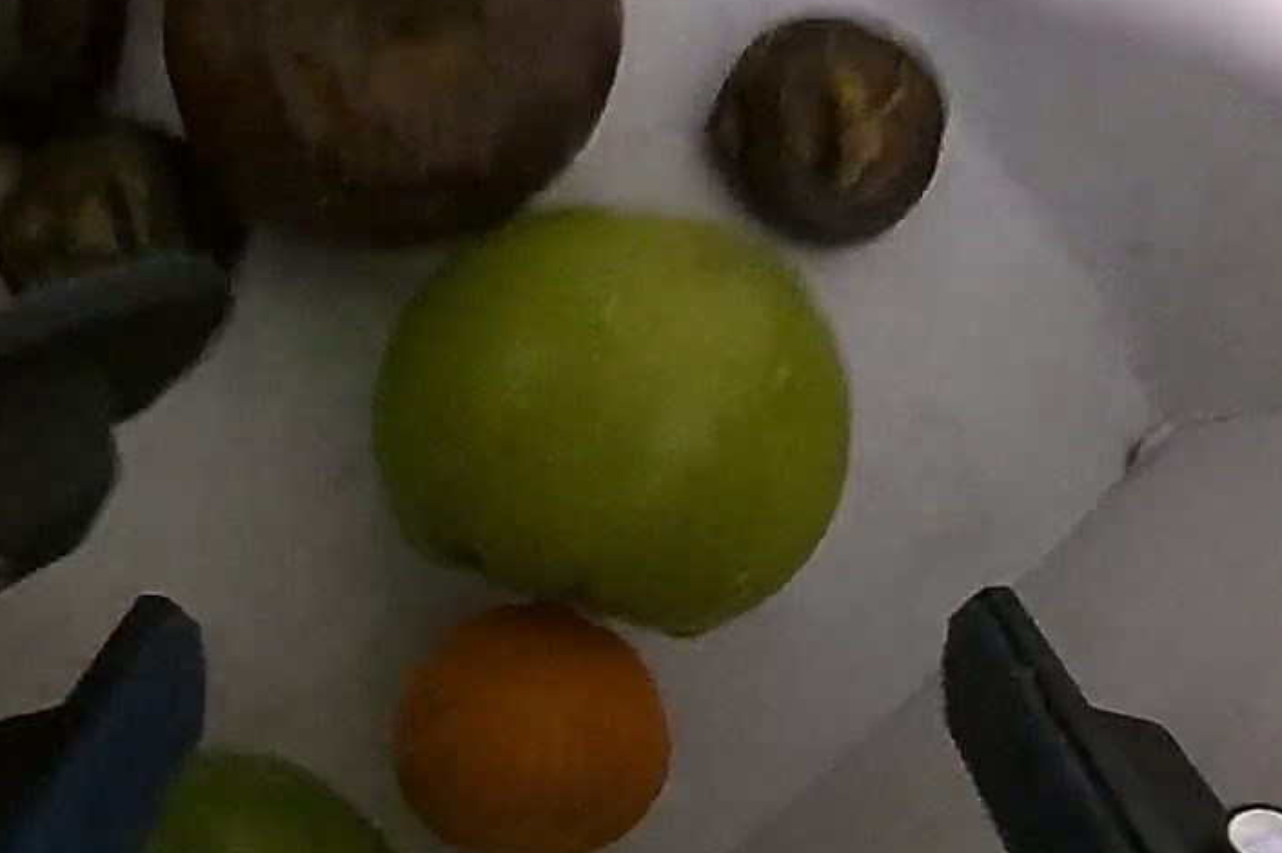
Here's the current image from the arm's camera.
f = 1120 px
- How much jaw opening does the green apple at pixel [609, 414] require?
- About 0.061 m, judging by the image.
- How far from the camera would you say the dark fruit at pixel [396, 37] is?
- 0.136 m from the camera.
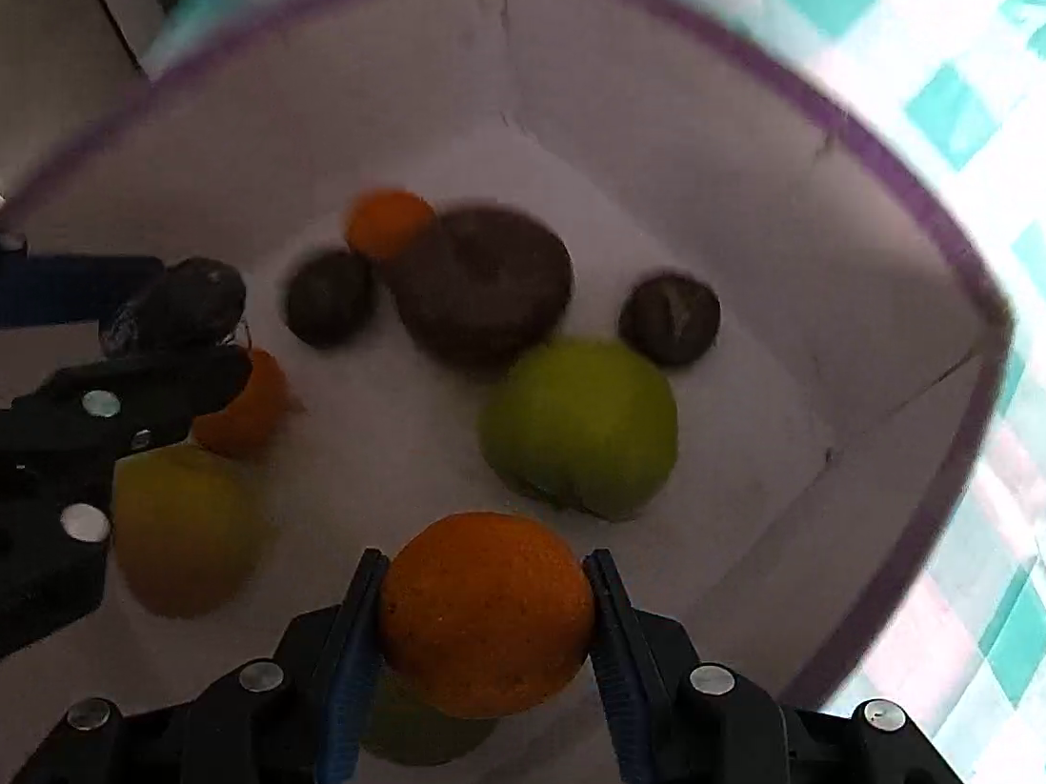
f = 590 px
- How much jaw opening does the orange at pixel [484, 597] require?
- About 0.038 m, judging by the image.
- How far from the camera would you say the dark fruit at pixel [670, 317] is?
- 0.214 m from the camera.
